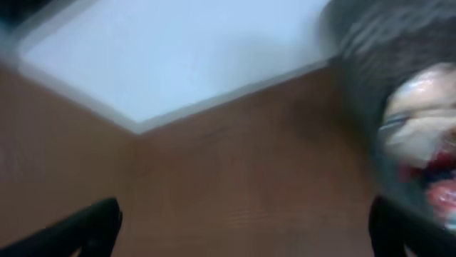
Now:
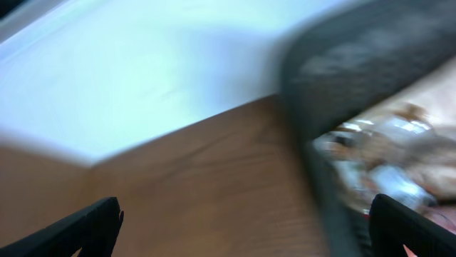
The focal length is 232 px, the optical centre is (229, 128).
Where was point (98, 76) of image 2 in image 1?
[148, 43]
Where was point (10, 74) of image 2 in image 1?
[77, 40]
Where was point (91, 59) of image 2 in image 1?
[144, 26]
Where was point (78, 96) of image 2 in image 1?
[129, 63]
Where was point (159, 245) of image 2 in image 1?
[193, 205]
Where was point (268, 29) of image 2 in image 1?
out of view
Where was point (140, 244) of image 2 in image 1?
[175, 204]
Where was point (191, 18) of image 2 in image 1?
out of view
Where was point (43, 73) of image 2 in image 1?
[102, 39]
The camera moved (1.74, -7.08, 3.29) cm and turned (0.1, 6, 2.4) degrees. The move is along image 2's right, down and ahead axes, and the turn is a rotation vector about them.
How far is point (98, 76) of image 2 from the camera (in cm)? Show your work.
Match in image 1: (148, 43)
Lens distortion: small
With the camera's turn undone = (148, 43) rotated by (-0.1, -6, -2.4) degrees = (116, 44)
Shift in y = 44 - 76 = -32 px
Pixels from centre = 44 - 128 = -84 px
Depth = (focal length × move down - pixels from centre × move ahead) / shift = (232 × (-7.08) - (-84) × 3.29) / (-32) = (-1642.56 - (-276.36)) / (-32) = -1366.2 / (-32) = 42.7 cm
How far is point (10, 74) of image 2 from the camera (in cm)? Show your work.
Match in image 1: (77, 40)
Lens distortion: small
With the camera's turn undone = (77, 40) rotated by (-0.1, -6, -2.4) degrees = (36, 41)
Shift in y = 41 - 74 = -33 px
Pixels from centre = 41 - 128 = -87 px
Depth = (focal length × move down - pixels from centre × move ahead) / shift = (232 × (-7.08) - (-87) × 3.29) / (-33) = (-1642.56 - (-286.23)) / (-33) = -1356.33 / (-33) = 41.1 cm
